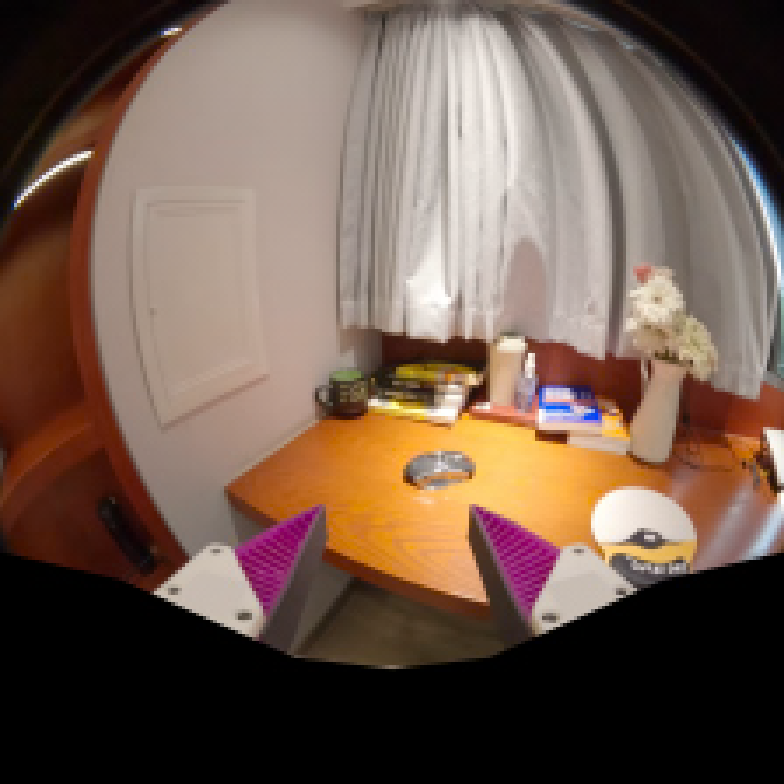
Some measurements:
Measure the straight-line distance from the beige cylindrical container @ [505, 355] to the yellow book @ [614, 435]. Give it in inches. 12.1
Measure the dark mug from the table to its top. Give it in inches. 3.9
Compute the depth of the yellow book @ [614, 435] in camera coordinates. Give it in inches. 20.1
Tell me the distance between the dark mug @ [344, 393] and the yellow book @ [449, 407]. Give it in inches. 9.5
